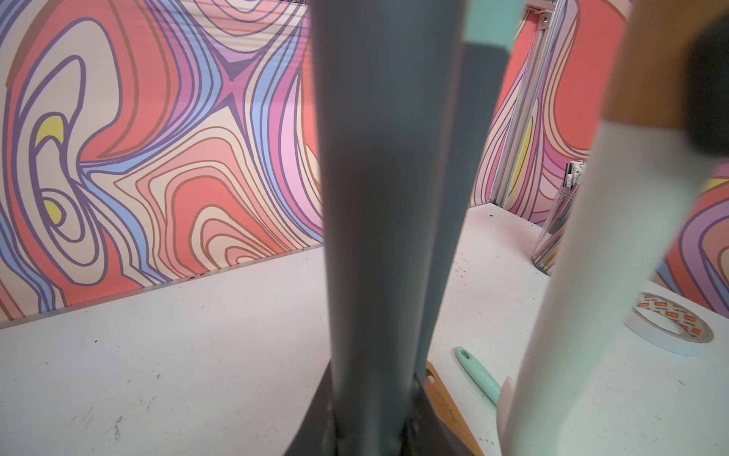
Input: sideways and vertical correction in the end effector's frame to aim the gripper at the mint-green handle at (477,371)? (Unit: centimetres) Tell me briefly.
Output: You'd move 13.6 cm right and 20.3 cm down.
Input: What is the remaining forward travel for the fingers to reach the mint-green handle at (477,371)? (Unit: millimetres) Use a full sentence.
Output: Measured along the approach axis, the fingertips are short of the mint-green handle at (477,371) by 140 mm.
